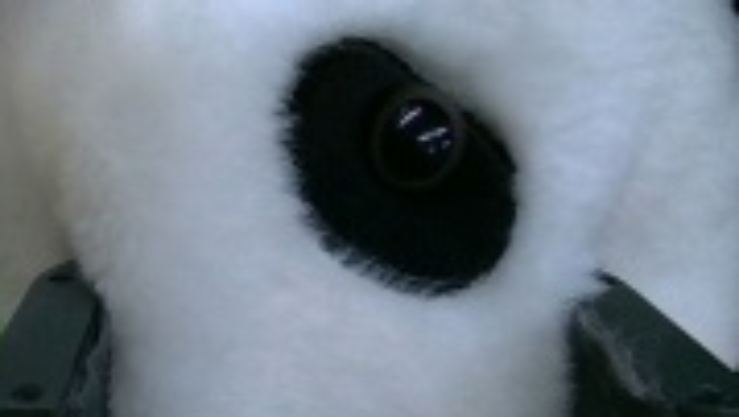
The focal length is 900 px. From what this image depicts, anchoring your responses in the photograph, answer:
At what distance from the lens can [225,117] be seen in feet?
0.239

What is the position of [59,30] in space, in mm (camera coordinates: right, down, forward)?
(-28, -16, 79)

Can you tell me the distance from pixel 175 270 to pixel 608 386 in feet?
0.122

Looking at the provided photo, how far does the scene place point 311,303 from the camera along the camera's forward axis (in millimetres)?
74

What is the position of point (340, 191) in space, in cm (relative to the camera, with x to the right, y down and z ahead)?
(-0.3, -0.1, 7.5)

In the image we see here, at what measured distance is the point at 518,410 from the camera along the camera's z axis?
8.1 centimetres

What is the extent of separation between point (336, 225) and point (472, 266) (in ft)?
0.041

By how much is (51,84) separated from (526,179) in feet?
0.139

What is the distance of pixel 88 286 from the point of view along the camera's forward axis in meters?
0.078

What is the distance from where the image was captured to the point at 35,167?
3.22 inches

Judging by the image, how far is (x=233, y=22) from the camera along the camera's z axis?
0.074 meters

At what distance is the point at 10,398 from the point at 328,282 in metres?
0.027

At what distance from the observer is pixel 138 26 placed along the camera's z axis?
7.3cm

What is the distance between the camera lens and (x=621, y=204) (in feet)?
0.282

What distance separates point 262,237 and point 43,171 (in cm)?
2.3

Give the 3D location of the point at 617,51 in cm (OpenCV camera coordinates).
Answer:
(2.1, -1.3, 8.4)

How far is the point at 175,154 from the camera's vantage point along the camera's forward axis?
0.238ft
